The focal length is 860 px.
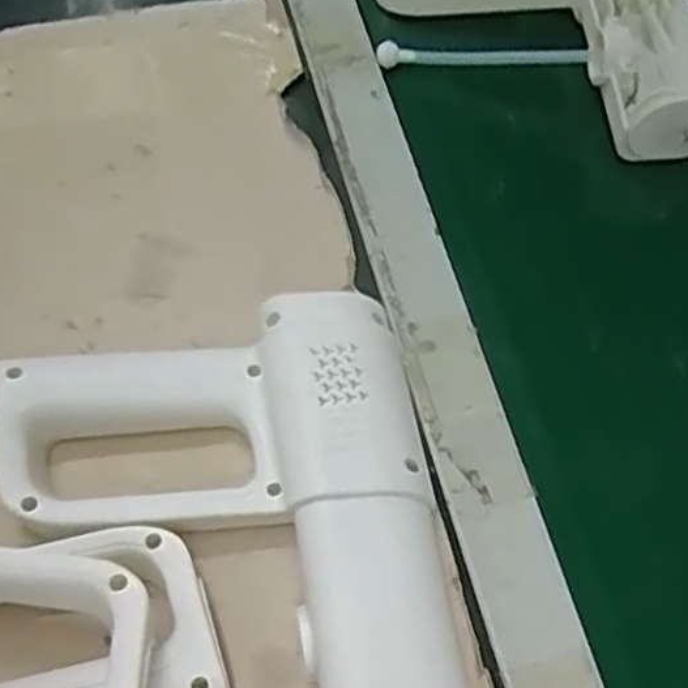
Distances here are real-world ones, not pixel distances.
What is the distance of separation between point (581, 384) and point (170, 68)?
0.287 meters

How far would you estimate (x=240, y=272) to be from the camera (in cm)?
43.9

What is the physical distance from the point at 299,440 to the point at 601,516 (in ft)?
0.475

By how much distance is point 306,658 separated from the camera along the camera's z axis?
337mm

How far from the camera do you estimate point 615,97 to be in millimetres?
490

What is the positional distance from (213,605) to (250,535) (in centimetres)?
3.2

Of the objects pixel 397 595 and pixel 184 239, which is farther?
pixel 184 239

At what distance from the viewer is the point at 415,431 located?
37.2 cm

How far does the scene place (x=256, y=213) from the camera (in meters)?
0.452

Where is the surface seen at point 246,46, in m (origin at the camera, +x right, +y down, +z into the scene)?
(-0.054, -0.165, 0.513)

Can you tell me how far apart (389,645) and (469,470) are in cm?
8.8

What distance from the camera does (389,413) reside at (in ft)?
1.210

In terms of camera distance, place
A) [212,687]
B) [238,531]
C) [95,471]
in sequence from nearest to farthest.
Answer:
[212,687] < [238,531] < [95,471]

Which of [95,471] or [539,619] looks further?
[95,471]

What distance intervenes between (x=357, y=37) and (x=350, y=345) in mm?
224

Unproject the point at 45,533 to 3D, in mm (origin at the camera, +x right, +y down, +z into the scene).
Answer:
(-122, 78, 349)

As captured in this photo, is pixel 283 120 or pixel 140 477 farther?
pixel 283 120

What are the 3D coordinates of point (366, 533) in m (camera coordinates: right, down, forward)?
(0.009, 0.079, 0.348)

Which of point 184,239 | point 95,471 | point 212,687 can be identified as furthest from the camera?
point 184,239

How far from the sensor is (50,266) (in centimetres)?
44.0

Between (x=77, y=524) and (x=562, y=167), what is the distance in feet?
1.042

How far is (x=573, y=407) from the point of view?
409 millimetres

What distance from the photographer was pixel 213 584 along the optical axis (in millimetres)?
346
